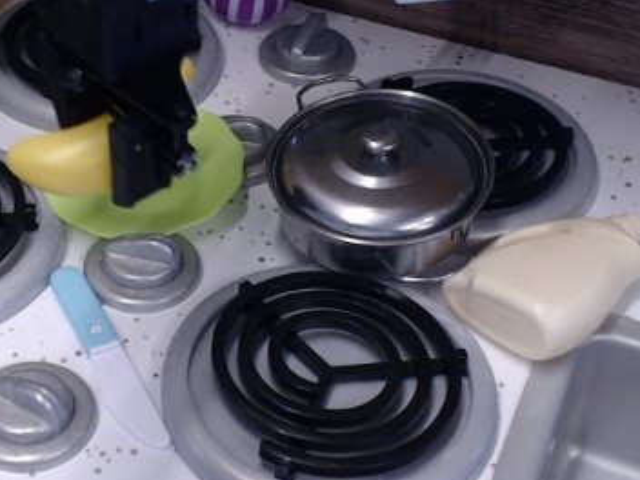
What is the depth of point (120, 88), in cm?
43.5
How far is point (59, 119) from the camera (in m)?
0.49
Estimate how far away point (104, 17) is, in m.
0.41
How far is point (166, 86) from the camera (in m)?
0.44
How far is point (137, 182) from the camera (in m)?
0.48
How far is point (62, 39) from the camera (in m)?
0.45
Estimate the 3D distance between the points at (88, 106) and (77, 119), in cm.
0.7
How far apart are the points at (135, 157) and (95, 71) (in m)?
0.04
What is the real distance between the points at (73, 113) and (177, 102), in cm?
7.1
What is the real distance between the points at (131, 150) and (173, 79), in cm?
3.3
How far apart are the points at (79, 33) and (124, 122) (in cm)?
3.9
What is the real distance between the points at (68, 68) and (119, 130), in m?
0.05
